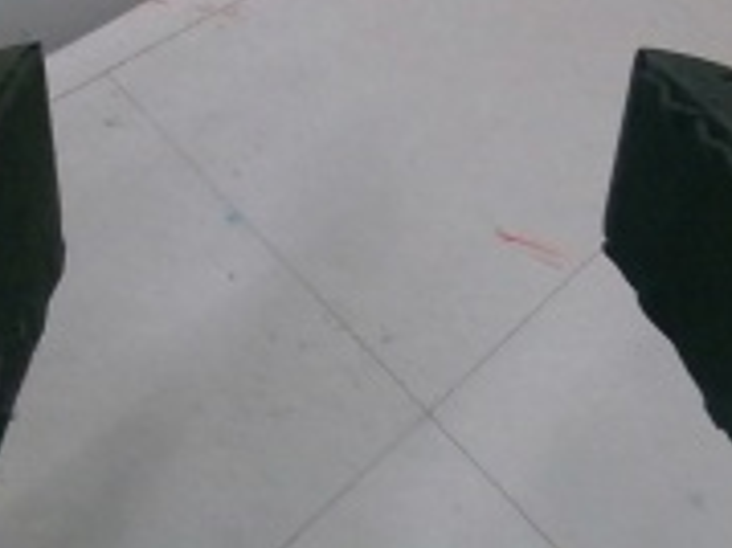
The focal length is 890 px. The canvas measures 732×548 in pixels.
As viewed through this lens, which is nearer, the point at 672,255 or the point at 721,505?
the point at 672,255

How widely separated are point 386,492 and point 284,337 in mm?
32

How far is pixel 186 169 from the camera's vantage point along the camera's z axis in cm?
17.1

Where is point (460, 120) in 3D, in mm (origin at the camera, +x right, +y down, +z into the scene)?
(20, -33, 192)

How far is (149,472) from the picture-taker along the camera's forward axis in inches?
5.65

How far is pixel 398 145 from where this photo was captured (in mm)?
186

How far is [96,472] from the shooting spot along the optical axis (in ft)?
0.46

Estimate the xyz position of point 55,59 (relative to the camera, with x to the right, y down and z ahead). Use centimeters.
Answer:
(-6.5, -4.5, 17.7)

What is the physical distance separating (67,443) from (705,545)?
108 mm

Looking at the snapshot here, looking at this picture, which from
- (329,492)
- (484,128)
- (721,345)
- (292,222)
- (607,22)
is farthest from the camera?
(607,22)

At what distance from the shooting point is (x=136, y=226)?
16.3 centimetres

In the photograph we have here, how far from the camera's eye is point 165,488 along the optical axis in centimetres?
14.3

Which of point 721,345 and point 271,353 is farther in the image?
point 271,353

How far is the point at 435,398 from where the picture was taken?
0.16 metres

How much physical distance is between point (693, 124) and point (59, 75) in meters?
0.13

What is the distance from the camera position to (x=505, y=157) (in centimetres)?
19.0

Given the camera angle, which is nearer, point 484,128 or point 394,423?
point 394,423

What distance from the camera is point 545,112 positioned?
0.20 meters

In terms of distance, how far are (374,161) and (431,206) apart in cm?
1.5

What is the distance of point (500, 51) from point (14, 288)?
14.1 cm

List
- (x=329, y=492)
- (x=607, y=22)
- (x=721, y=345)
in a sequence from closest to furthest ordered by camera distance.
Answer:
(x=721, y=345) → (x=329, y=492) → (x=607, y=22)

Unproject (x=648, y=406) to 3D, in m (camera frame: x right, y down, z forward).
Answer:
(0.051, 0.024, 0.170)
